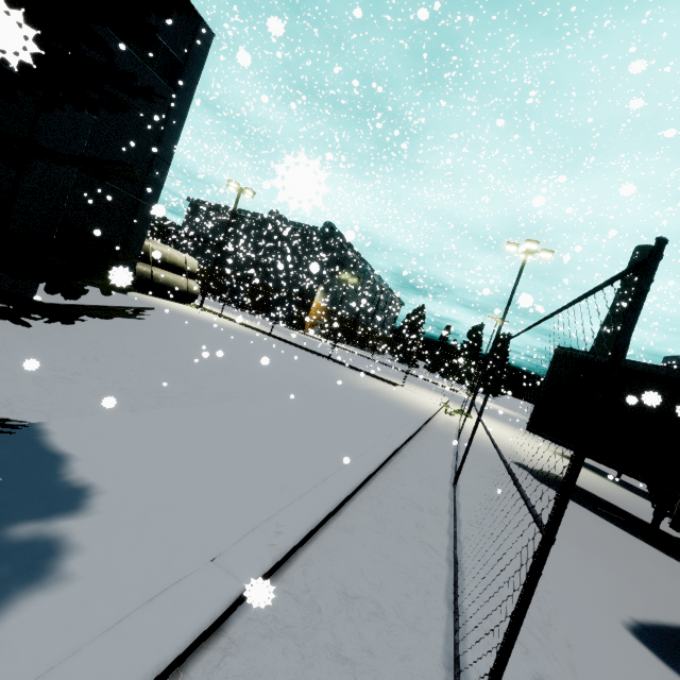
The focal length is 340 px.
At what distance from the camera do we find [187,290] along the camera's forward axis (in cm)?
2572

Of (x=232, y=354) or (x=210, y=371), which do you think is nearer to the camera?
(x=210, y=371)

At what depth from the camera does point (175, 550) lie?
251cm

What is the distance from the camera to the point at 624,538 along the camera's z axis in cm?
756

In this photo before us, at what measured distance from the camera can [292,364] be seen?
590 inches

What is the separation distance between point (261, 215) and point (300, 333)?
2193cm

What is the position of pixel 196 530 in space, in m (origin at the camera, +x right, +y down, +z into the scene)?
(-1.18, 1.56, 2.78)

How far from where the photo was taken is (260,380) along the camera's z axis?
970 cm

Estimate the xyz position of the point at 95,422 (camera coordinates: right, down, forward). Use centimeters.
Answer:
(-281, 94, 389)

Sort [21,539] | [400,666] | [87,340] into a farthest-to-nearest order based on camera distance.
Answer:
[87,340] > [400,666] > [21,539]

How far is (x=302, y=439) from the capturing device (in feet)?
18.9

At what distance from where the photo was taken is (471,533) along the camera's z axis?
15.8 feet

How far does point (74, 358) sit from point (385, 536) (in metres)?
6.10

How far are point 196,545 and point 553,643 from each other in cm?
347

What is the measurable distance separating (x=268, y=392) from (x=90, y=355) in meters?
3.81

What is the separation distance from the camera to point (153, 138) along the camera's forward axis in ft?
58.4

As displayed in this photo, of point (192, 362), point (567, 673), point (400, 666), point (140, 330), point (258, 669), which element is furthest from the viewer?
point (140, 330)

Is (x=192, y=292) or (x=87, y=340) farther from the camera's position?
(x=192, y=292)

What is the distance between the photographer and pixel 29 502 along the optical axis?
2.46 metres

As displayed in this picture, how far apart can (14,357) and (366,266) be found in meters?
60.5

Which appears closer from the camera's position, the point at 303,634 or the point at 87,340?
the point at 303,634

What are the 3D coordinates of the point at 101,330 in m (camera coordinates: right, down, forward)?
(-6.25, -0.24, 8.91)

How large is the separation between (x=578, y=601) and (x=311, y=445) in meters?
4.02
